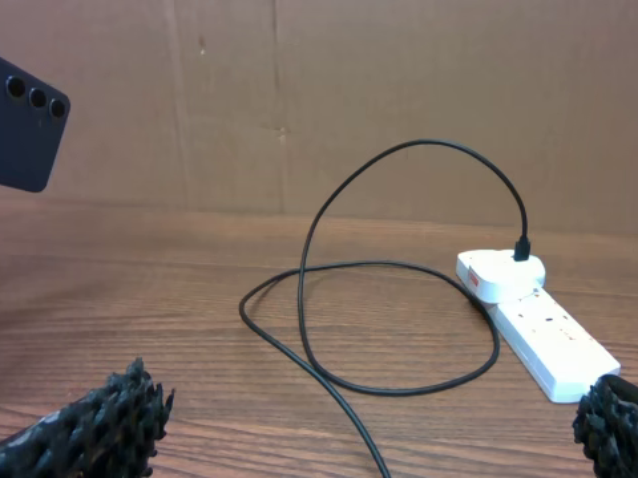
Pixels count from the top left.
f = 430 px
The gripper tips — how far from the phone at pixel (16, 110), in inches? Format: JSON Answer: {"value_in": 12.4}
